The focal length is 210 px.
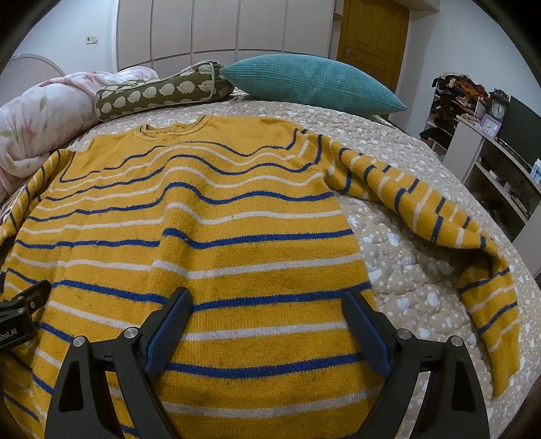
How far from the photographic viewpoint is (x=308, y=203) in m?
0.180

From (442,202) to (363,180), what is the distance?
0.367 ft

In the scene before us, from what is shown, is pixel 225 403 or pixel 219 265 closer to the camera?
pixel 225 403

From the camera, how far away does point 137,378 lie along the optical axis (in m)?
0.046

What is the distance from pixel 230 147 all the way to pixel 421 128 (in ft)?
10.076

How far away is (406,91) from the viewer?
6.799 feet

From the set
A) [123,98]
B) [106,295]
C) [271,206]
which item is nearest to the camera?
[106,295]

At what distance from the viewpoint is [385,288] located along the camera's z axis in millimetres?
134

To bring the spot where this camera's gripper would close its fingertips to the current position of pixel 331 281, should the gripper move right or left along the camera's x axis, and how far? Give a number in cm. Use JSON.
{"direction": "right", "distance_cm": 4.1}

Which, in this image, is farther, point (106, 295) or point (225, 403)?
point (106, 295)

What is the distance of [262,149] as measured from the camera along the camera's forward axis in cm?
23.7

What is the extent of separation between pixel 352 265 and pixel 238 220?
0.090 metres

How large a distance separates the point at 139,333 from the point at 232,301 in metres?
0.058

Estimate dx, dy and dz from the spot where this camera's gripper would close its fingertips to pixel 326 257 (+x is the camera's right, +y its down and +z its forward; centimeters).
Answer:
(4.1, -1.6, 1.3)

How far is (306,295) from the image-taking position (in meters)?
0.121

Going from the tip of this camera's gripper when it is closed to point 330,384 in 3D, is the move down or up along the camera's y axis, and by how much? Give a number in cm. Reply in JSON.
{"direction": "down", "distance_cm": 4.5}

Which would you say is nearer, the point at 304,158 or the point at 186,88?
the point at 304,158

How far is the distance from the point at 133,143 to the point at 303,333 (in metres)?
0.346

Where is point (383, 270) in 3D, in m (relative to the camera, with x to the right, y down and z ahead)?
(0.094, 0.034, 0.146)

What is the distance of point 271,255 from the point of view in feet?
0.459

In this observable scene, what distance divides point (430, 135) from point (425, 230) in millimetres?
2354

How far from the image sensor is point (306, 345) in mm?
98

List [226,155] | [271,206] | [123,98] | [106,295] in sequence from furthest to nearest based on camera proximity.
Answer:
1. [123,98]
2. [226,155]
3. [271,206]
4. [106,295]

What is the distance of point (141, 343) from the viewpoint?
0.066 meters

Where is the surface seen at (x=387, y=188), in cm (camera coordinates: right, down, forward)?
(12.1, -3.9, 18.1)

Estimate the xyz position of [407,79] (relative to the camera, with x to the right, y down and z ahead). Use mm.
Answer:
(2066, -2182, 1936)

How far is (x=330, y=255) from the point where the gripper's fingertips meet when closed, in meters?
0.050
